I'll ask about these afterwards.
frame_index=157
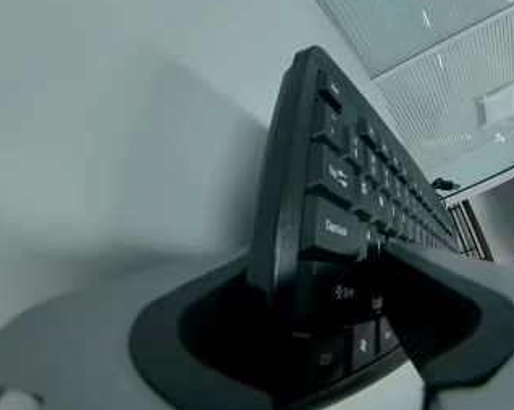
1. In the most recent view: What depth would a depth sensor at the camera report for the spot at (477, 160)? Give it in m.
1.463 m
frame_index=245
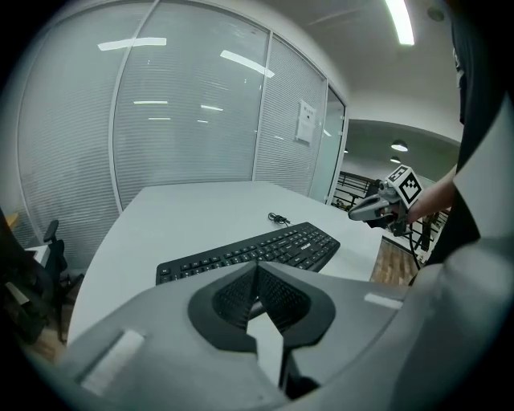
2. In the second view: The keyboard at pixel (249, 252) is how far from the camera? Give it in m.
0.257 m
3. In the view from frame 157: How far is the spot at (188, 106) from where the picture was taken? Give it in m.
0.139 m
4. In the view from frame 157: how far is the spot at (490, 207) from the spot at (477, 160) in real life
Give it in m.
2.564 m
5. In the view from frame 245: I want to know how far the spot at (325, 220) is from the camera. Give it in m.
0.496 m
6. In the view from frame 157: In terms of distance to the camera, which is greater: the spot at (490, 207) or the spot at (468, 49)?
The spot at (490, 207)
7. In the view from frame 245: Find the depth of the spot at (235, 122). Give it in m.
0.852 m
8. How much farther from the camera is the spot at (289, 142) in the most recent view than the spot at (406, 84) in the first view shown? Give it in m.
0.359 m
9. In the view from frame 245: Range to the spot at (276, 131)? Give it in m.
1.091 m
